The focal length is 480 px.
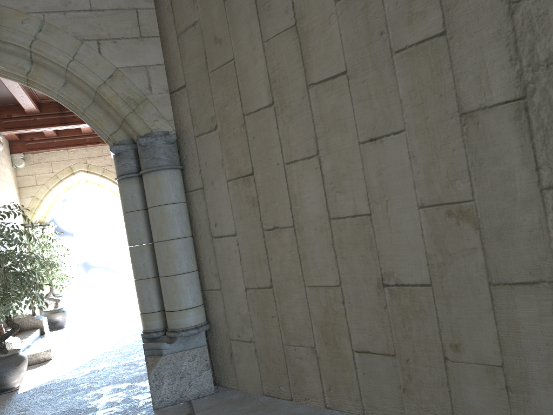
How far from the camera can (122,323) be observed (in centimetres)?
684

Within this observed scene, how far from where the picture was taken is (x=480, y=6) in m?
1.81

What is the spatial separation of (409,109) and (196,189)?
1617mm

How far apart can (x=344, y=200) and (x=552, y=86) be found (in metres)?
1.00

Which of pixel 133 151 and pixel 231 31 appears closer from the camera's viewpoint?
pixel 231 31

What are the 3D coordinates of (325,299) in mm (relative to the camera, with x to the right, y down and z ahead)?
(259, 369, 2532)

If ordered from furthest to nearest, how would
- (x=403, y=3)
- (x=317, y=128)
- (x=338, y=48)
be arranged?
(x=317, y=128) > (x=338, y=48) > (x=403, y=3)

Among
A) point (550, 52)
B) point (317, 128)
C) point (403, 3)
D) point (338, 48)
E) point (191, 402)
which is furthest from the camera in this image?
point (191, 402)

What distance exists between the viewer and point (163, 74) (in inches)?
125

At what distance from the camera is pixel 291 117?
99.9 inches

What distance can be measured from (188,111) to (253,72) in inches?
26.0

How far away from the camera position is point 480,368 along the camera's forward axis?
198 centimetres

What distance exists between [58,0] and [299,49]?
168cm

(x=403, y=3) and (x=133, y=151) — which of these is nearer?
(x=403, y=3)

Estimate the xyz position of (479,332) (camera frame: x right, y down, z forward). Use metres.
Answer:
(0.83, 0.42, 1.97)

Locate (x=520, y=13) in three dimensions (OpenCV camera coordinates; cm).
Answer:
(88, -77, 172)

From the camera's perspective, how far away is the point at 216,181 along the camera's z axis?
3050 mm

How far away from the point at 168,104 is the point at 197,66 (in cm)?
32

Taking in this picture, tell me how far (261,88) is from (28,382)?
11.4ft

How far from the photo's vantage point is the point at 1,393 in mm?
4053

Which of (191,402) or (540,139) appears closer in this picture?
(540,139)

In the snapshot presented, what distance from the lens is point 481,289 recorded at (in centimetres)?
194

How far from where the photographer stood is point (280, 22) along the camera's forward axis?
2510mm
